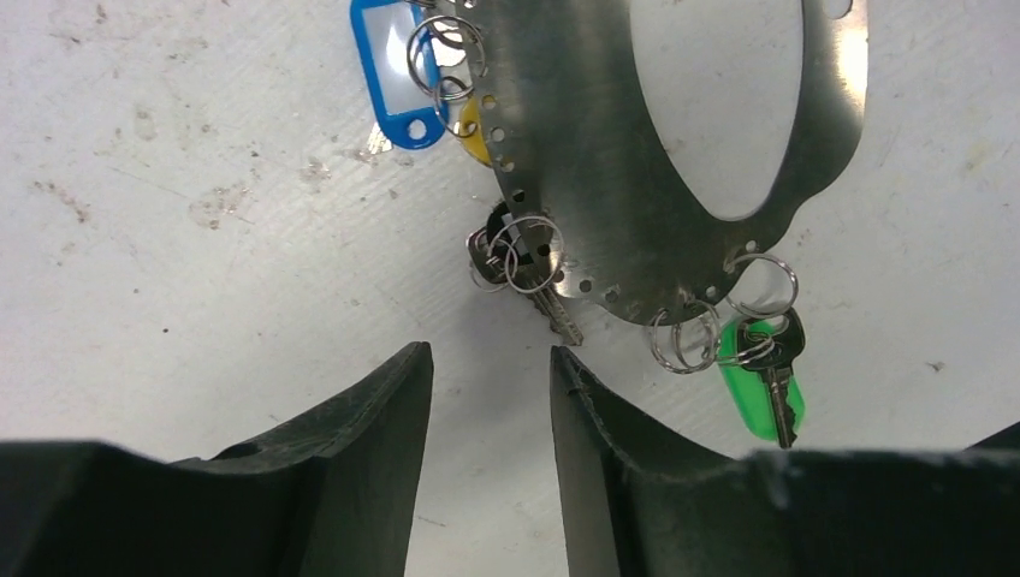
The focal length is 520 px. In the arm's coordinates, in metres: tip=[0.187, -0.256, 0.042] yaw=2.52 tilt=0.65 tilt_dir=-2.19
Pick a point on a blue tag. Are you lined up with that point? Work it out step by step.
Blue tag: pixel (409, 101)
Where the gripper would land if lowered vertically: (493, 321)
Gap right in the image ~ -0.026 m
Gap up in the image ~ 0.071 m
Image right, in the arm's axes = (cos(yaw), sin(yaw)) = (cos(2.52), sin(2.52)) = (-0.813, 0.582)
Image up, in the arm's axes = (-sin(yaw), cos(yaw)) = (-0.582, -0.813)
Move = gap right * image right + gap up * image up = -0.026 * (-0.813, 0.582) + 0.071 * (-0.582, -0.813) = (-0.020, -0.073) m
Target = tip + move = (0.187, -0.256) + (-0.020, -0.073) = (0.167, -0.329) m
Distance to move = sqrt((-0.020)**2 + (-0.073)**2) = 0.076 m
Lined up (within 0.02 m)? 0.076 >= 0.02, so no
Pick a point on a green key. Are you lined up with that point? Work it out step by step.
Green key: pixel (748, 391)
Where the gripper would land if lowered vertically: (493, 321)
Gap right in the image ~ 0.090 m
Gap up in the image ~ -0.024 m
Image right, in the arm's axes = (cos(yaw), sin(yaw)) = (cos(2.52), sin(2.52)) = (-0.813, 0.582)
Image up, in the arm's axes = (-sin(yaw), cos(yaw)) = (-0.582, -0.813)
Move = gap right * image right + gap up * image up = 0.090 * (-0.813, 0.582) + (-0.024) * (-0.582, -0.813) = (-0.059, 0.072) m
Target = tip + move = (0.187, -0.256) + (-0.059, 0.072) = (0.128, -0.184) m
Distance to move = sqrt((-0.059)**2 + 0.072**2) = 0.093 m
Lined up (within 0.02 m)? 0.093 >= 0.02, so no
